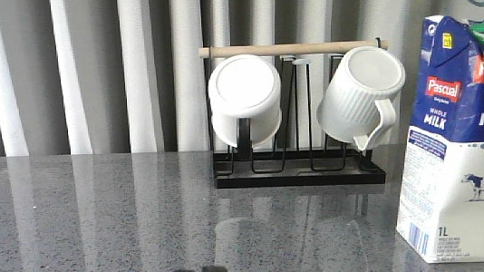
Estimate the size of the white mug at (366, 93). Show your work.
Real size ~ 11.8 cm
Edges: (344, 141), (386, 51)
Apparent size = sqrt((386 - 344)**2 + (141 - 51)**2) = 99 px
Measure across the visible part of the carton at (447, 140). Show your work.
Real size ~ 20.4 cm
Edges: (447, 16), (447, 261)
Apparent size = 261 - 16 = 245 px
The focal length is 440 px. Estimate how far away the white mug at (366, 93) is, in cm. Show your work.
Distance = focal length * real size / apparent size = 440 * 11.8 / 99 = 52.4 cm
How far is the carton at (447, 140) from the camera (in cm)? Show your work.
Distance = focal length * real size / apparent size = 440 * 20.4 / 245 = 36.6 cm
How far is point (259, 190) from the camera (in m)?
0.579
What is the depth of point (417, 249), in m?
0.409
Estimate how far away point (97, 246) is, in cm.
45.1
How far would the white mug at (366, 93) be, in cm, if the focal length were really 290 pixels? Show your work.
Distance = focal length * real size / apparent size = 290 * 11.8 / 99 = 34.6 cm
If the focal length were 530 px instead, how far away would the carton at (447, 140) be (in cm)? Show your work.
Distance = focal length * real size / apparent size = 530 * 20.4 / 245 = 44.1 cm
